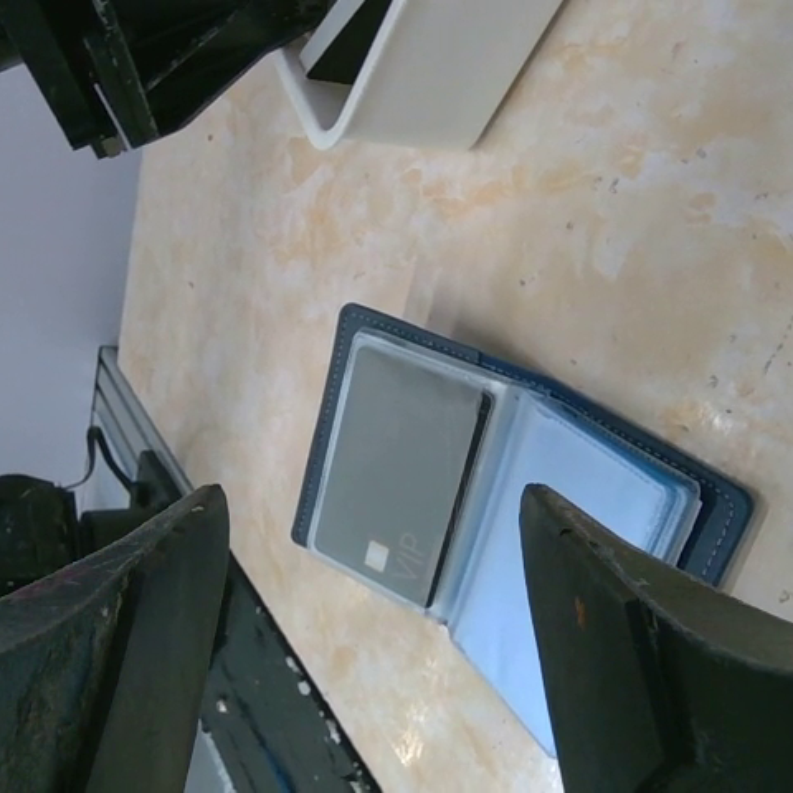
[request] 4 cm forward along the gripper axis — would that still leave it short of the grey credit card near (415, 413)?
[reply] Yes
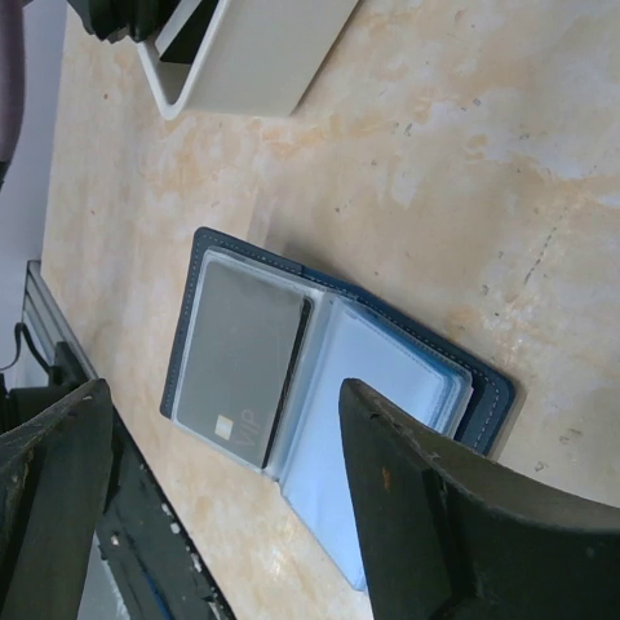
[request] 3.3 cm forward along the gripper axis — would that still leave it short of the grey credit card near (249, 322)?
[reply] Yes
